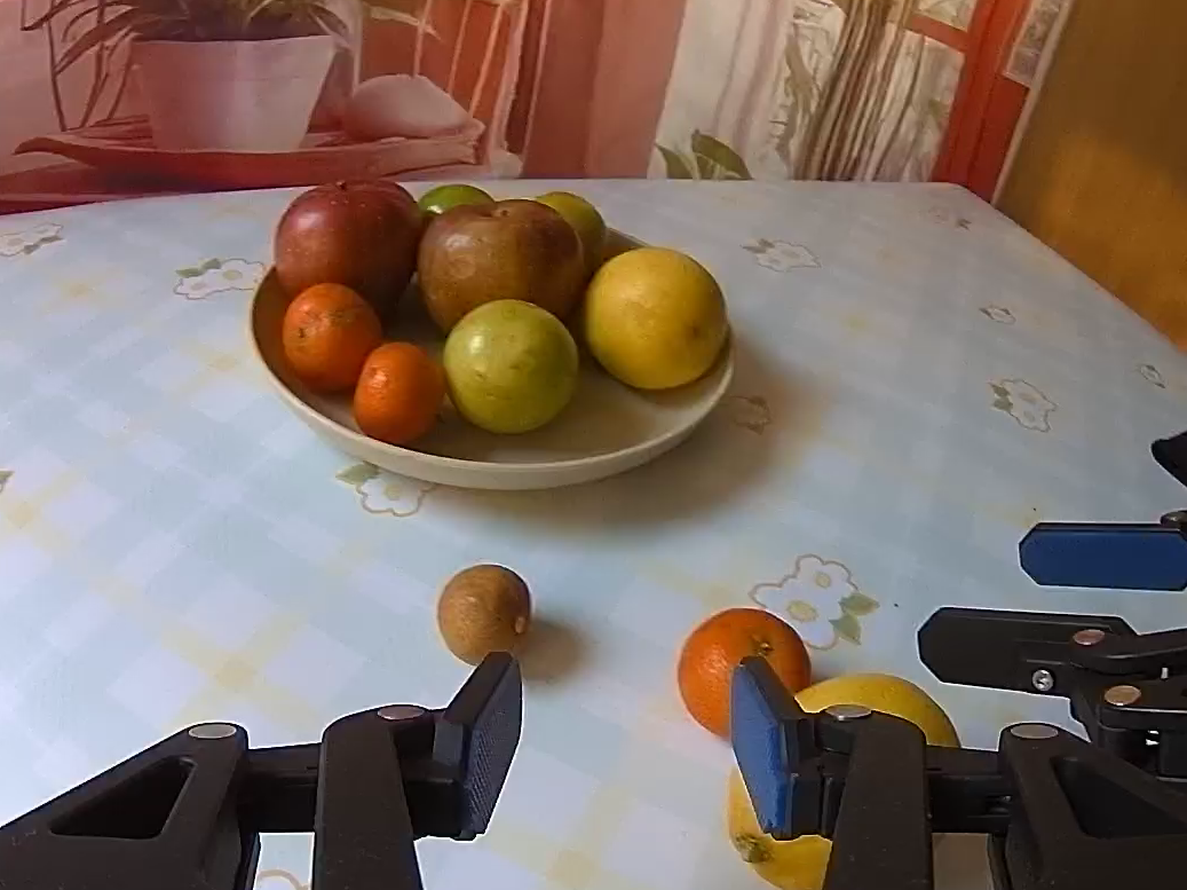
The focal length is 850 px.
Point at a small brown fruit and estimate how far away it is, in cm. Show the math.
Position in the image: (484, 611)
Edge pixels: (437, 628), (530, 595)
Span in the image = sqrt((530 - 437)^2 + (628 - 595)^2) = 99 px
True span: about 2.5 cm
Distance from the camera = focal length * true span / span in the image = 850 * 2.5 / 99 = 21.5 cm
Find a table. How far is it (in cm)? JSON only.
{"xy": [9, 498], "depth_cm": 22.3}
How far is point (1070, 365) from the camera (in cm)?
41.7
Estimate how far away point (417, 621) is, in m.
0.226
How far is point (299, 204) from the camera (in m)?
0.286
